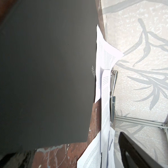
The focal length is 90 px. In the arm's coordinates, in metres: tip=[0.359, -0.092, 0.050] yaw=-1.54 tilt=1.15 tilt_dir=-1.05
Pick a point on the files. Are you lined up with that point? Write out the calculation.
Files: pixel (104, 58)
Where the gripper would land if lowered vertically: (46, 129)
Offset right in the image ~ 0.304 m
Offset up in the image ~ 0.140 m
Image right, in the arm's axes = (cos(yaw), sin(yaw)) = (cos(-1.54), sin(-1.54)) = (0.031, -1.000)
Image up, in the arm's axes = (-sin(yaw), cos(yaw)) = (1.000, 0.031)
Move = offset right * image right + offset up * image up = 0.304 * (0.031, -1.000) + 0.140 * (1.000, 0.031) = (0.149, -0.300) m
Goal = tip + move = (0.359, -0.092) + (0.149, -0.300) = (0.508, -0.392) m
Length of the move = sqrt(0.149**2 + (-0.300)**2) = 0.335 m
Lined up (within 0.02 m)? 0.335 >= 0.02, so no
